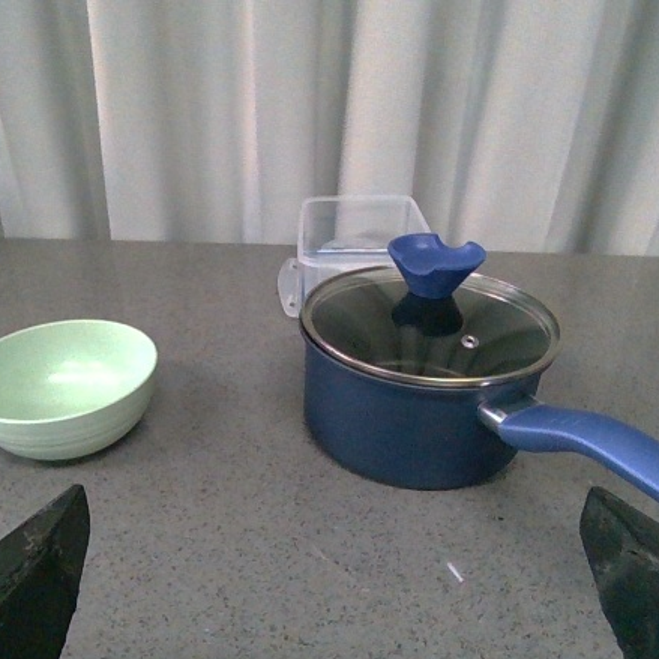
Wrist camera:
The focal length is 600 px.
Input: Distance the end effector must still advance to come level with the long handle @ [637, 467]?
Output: approx. 126 mm
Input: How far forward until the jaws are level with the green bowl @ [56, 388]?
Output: approx. 314 mm
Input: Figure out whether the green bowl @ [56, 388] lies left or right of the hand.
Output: left
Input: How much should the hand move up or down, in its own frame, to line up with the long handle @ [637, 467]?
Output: down 97 mm
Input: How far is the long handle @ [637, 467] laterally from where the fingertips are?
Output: right 149 mm
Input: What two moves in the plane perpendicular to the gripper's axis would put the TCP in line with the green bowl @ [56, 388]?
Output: left 178 mm and down 175 mm
